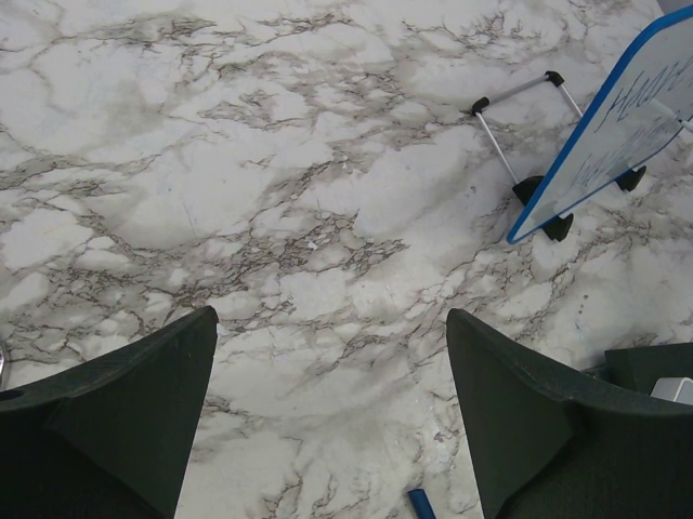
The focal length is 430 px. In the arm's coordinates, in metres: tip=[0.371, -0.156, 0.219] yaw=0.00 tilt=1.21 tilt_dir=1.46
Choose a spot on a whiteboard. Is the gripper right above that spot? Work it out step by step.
Whiteboard: pixel (624, 129)
Going straight down, the gripper lands at: (264, 366)
Error right in the picture ≈ 0.270 m
Error up in the picture ≈ 0.191 m
Picture right, in the arm's axes = (cos(yaw), sin(yaw)) = (cos(0.00), sin(0.00)) = (1.000, 0.000)
Picture up, in the arm's axes = (-sin(yaw), cos(yaw)) = (0.000, 1.000)
Move = error right * picture right + error up * picture up = 0.270 * (1.000, 0.000) + 0.191 * (0.000, 1.000) = (0.270, 0.191) m
Target = tip + move = (0.371, -0.156) + (0.270, 0.191) = (0.641, 0.035) m
Length of the move = sqrt(0.270^2 + 0.191^2) = 0.331 m
Lined up (within 0.02 m)? 0.331 >= 0.02, so no
